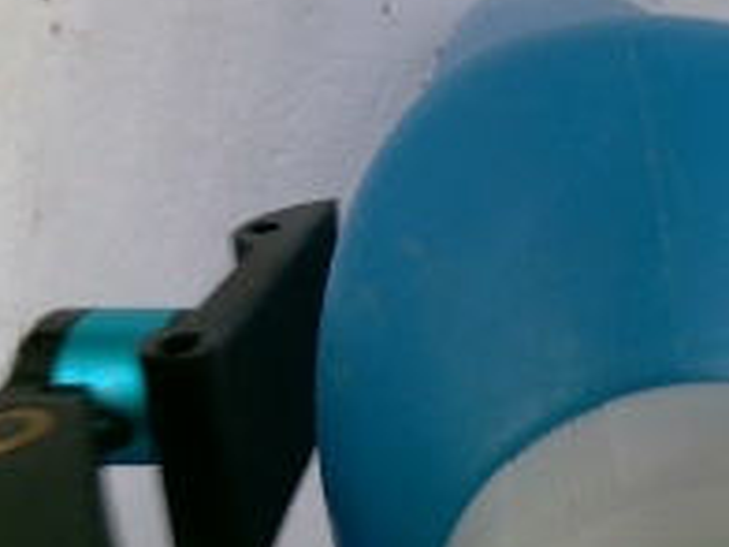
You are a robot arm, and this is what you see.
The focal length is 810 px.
In this picture, how far from the camera is the spot at pixel (284, 284)?
3.6 in.
What distance is the spot at pixel (113, 91) from the camera at?
8.9 in.
I need to know which is nearer the camera, the spot at pixel (20, 448) or the spot at pixel (243, 68).
The spot at pixel (20, 448).
Are the camera and the spot at pixel (83, 362) separated by more than 4 in? Write 1 for yes and 0 for no.
0
the spot at pixel (158, 117) vs the spot at pixel (225, 362), which is further away
The spot at pixel (158, 117).
I need the actual distance from the spot at pixel (83, 362) to the spot at pixel (284, 284), not the on-screen one.
0.8 in.
Find the distance between the spot at pixel (20, 448) and the spot at pixel (113, 91).
6.7 in.
